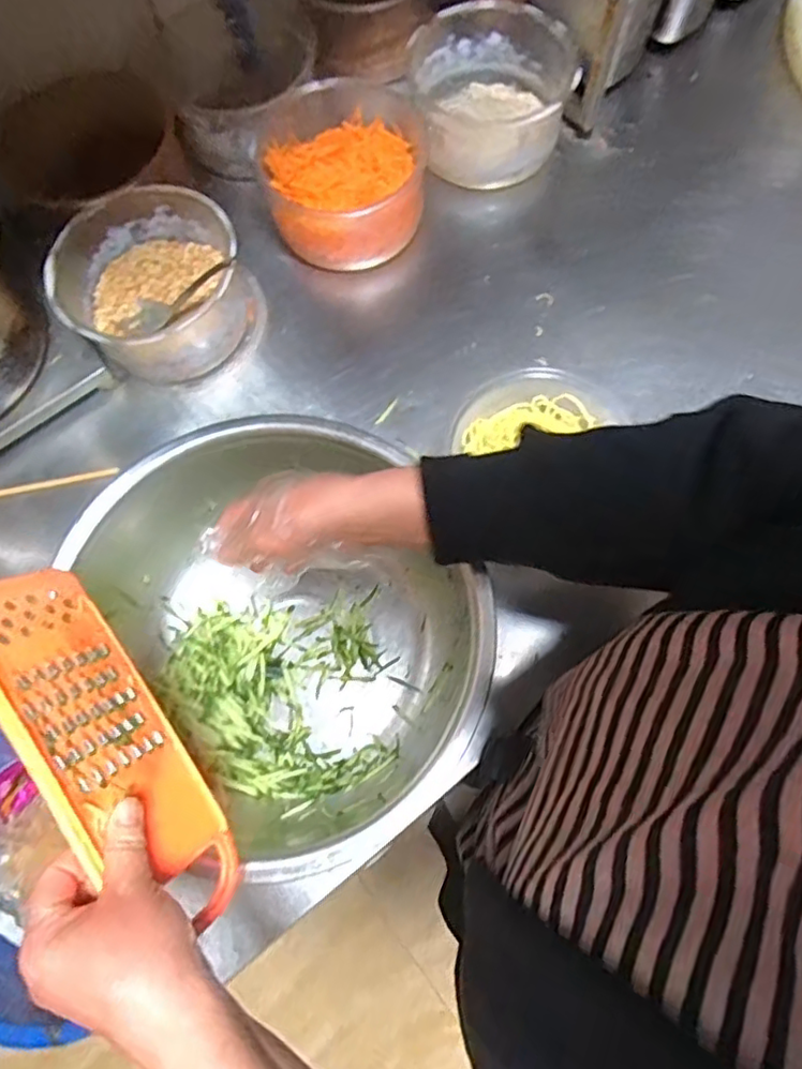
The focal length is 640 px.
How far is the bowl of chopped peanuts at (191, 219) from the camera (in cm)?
64.9
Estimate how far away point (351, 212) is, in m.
0.640
